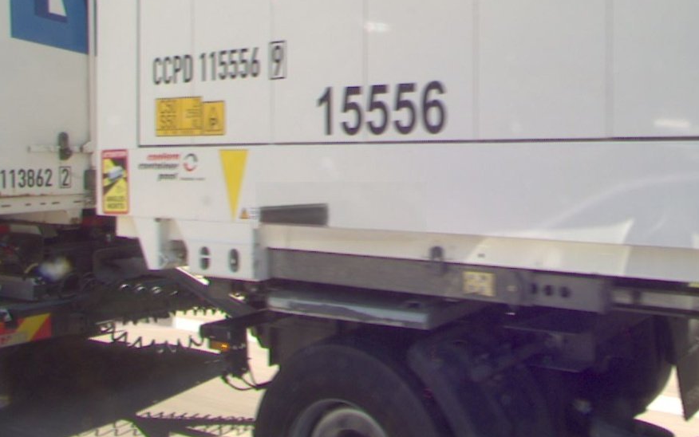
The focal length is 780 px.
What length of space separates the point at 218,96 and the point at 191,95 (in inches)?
80.1

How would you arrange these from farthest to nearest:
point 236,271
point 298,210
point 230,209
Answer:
point 236,271
point 230,209
point 298,210

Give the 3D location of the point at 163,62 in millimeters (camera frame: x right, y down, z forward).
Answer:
(-1067, -881, 4678)

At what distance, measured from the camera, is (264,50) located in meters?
2.75

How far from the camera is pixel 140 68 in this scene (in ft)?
15.0

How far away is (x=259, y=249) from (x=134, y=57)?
86.6 inches

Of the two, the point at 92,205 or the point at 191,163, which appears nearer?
the point at 92,205

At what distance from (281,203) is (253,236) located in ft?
0.59

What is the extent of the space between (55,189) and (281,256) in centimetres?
195

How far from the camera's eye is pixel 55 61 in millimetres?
4161

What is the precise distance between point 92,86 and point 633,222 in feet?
10.7

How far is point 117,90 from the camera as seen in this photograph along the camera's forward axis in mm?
4461

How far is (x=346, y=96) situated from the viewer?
2509mm

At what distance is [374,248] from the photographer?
2.47 meters

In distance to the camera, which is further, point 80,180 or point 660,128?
point 80,180

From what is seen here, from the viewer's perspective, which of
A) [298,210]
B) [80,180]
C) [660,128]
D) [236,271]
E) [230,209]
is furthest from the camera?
[236,271]

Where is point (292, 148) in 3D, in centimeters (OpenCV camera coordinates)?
(-19, -23, 267)

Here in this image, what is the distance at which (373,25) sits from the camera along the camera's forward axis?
95.6 inches

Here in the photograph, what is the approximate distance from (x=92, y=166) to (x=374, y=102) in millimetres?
2393

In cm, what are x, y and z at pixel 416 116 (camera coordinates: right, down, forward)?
(20, -30, 236)

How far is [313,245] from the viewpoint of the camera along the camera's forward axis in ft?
8.56

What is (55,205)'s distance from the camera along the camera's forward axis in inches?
168
